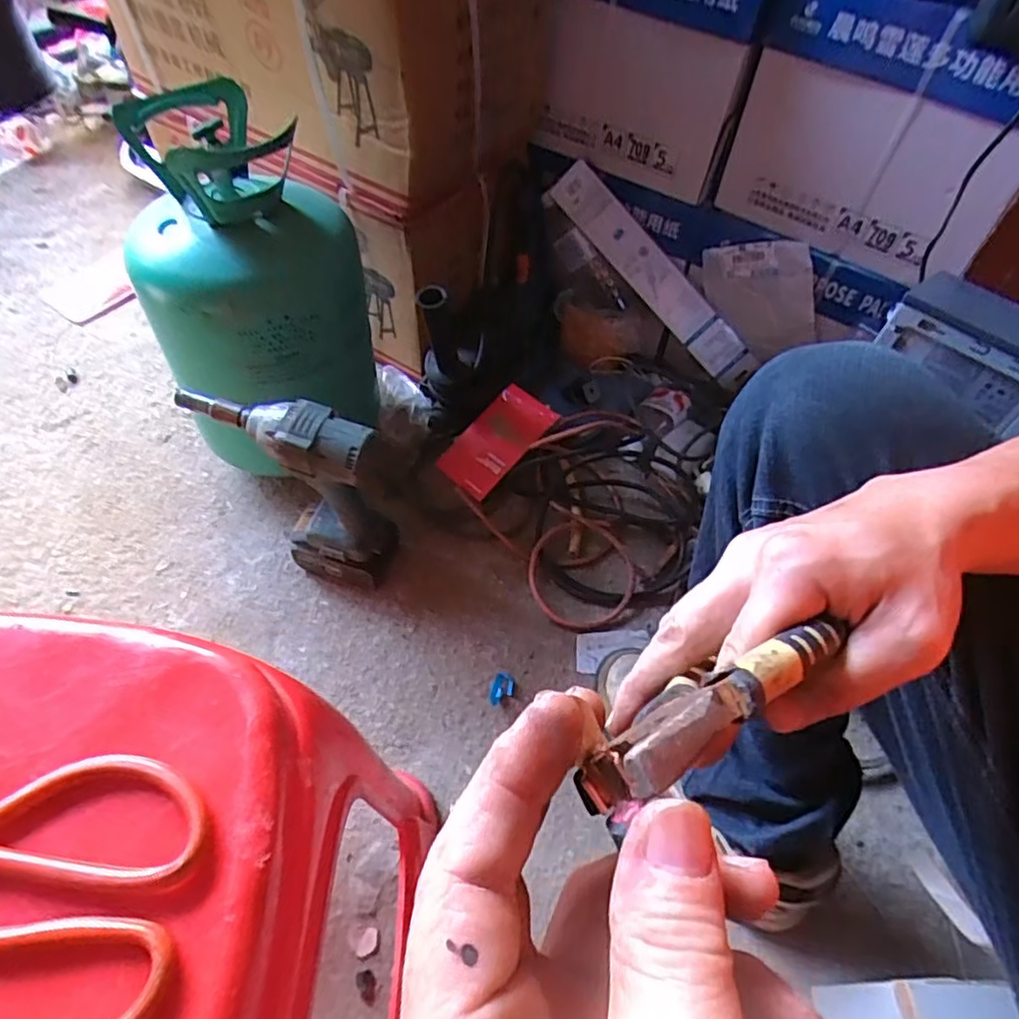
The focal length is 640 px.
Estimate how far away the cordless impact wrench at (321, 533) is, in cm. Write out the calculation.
Edges: (175, 390), (378, 582)
Actual size parallel to the image plane ≈ 30.8 cm
Apparent size = √((378 − 175)² + (582 − 390)²) = 279 px
Depth = focal length × actual size ÷ apparent size = 640 × 30.8 ÷ 279 = 70.7 cm
